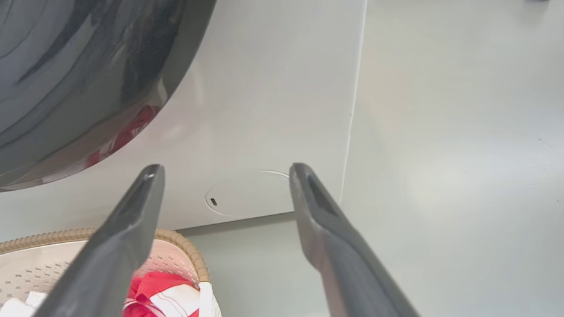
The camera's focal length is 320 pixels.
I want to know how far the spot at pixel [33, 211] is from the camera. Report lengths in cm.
33.2 cm.
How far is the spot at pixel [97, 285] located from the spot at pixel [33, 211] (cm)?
37.1 cm.
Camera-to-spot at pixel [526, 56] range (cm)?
64.6 cm.
